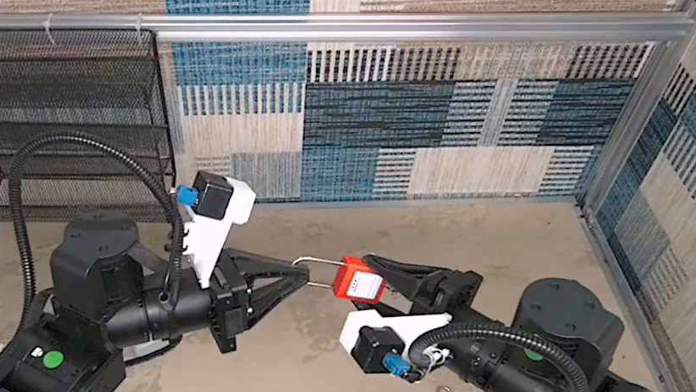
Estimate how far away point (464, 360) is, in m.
0.546
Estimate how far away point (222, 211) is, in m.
0.541
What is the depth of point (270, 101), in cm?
111.2
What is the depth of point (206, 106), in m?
1.111
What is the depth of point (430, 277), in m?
0.570
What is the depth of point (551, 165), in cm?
123.5
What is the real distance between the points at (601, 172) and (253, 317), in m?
0.935
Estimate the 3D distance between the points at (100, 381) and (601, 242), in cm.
109.0
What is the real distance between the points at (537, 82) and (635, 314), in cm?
44.3
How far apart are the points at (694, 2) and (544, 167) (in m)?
0.362
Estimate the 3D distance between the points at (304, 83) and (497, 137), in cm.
37.8
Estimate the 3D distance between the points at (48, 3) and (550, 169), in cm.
93.9
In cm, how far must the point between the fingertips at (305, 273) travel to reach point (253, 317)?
6.7
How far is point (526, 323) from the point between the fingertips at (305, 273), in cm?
21.1
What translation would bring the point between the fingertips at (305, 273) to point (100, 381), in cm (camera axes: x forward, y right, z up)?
-11.1, -16.7, -8.3
